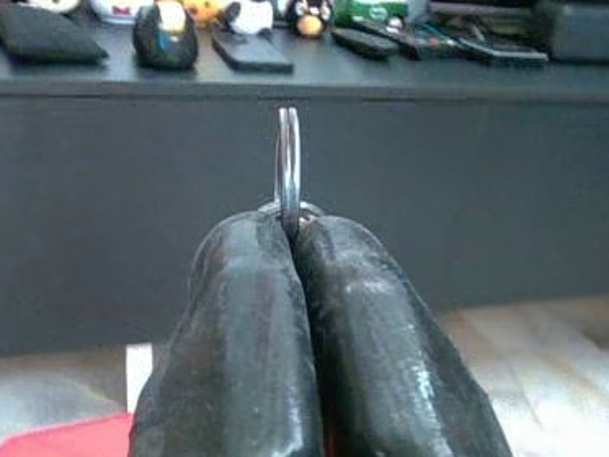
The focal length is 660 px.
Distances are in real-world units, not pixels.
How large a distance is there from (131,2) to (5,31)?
0.25m

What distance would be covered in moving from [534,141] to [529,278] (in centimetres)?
22.9

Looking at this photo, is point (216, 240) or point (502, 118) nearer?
point (216, 240)

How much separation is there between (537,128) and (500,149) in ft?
0.19

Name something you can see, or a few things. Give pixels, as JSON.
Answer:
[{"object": "thin metal key ring", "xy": [286, 159]}]

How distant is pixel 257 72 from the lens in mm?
781

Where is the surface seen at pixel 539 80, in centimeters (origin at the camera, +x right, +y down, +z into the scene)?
(31.6, -19.8, 91.9)

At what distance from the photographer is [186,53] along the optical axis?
74.8 centimetres

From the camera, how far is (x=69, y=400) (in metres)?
1.02

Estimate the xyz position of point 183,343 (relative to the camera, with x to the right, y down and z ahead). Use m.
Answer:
(-0.012, 0.011, 0.061)

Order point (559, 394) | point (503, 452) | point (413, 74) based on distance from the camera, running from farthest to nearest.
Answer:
point (559, 394) > point (413, 74) > point (503, 452)

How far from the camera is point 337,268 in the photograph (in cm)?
7.3

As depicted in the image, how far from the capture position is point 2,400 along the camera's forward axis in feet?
3.25

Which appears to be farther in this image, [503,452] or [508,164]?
[508,164]

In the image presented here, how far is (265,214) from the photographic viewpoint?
0.292 ft

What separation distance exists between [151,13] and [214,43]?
146 millimetres

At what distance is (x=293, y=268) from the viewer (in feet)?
0.24

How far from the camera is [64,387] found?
41.05 inches
